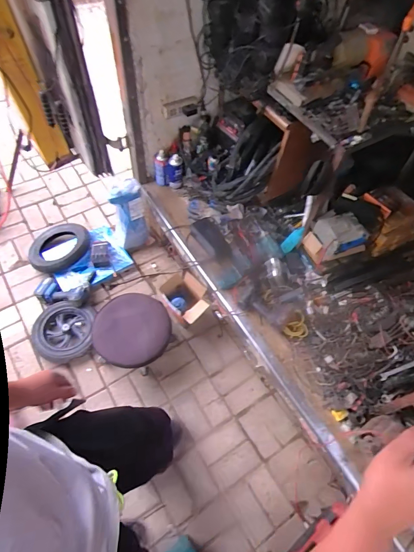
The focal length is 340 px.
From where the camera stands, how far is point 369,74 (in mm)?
1210

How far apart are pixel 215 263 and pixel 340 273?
0.517 m

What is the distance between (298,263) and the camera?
138.4cm

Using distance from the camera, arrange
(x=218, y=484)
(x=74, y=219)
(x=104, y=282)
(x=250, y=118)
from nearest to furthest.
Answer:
(x=218, y=484) → (x=250, y=118) → (x=104, y=282) → (x=74, y=219)

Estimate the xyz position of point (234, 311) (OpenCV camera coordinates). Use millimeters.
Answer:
(107, 139, 1302)

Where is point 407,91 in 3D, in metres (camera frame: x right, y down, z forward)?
(0.710, -0.653, 1.195)

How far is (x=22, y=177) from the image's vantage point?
201.9 centimetres

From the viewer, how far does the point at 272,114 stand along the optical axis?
124.1cm

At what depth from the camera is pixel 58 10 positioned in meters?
1.097

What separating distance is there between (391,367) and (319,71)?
1035mm

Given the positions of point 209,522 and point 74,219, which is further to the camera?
point 74,219

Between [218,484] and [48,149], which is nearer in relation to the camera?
[218,484]

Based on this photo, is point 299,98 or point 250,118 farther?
point 250,118

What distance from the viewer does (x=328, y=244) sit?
48.06 inches

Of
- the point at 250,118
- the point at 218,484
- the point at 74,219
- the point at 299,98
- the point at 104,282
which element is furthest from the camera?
the point at 74,219

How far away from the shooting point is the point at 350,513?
0.356 metres

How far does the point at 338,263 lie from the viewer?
134.6 cm

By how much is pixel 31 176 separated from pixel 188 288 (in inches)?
50.99

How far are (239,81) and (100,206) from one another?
42.62 inches

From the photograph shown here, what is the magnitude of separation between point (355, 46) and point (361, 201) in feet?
1.776

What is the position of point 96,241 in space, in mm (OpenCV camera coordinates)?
(-560, -175, 1709)

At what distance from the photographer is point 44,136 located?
154.9 cm

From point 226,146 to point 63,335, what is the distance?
3.682 ft
